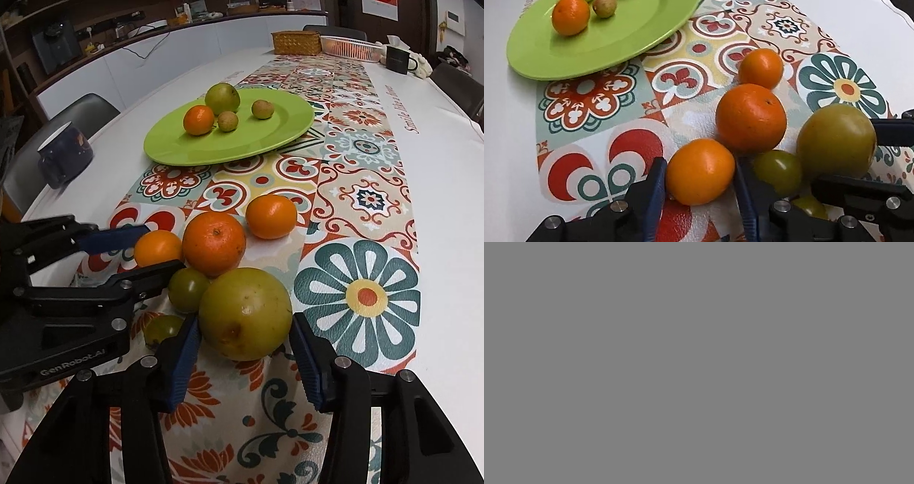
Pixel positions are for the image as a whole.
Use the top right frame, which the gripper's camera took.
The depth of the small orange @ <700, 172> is 10.2 centimetres.
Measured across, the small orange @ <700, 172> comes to 3.6 centimetres.
